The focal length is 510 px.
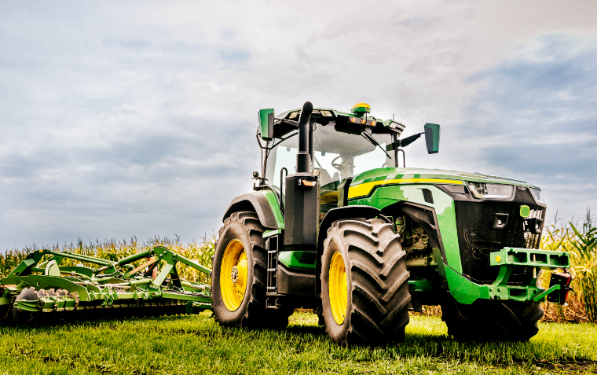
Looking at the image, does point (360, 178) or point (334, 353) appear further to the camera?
point (360, 178)

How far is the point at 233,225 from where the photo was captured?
721 centimetres

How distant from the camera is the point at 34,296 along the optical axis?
671 cm

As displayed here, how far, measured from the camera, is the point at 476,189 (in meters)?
5.14

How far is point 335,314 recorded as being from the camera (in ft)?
16.7

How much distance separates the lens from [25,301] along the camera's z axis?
6629mm

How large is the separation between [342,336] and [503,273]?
1.59 metres

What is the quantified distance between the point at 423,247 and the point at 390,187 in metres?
0.70

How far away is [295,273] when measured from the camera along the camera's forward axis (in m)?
5.71

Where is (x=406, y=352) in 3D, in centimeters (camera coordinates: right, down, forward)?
(98, 150, 468)

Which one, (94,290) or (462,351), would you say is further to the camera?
(94,290)

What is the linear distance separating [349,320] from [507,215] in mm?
1978

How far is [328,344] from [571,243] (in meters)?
6.80

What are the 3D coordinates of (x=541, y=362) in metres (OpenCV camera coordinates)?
(2.24, 1.61, 4.75)

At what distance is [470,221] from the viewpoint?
505 centimetres

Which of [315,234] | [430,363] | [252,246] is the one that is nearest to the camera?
[430,363]

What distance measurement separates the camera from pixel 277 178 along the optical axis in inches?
275

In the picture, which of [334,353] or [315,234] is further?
[315,234]

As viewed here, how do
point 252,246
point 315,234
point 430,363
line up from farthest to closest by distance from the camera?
point 252,246, point 315,234, point 430,363

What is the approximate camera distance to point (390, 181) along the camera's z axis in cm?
542

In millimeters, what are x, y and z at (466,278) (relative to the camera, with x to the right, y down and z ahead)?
(1583, 860, 4855)

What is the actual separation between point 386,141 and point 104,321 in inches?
190

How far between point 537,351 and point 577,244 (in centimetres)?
561
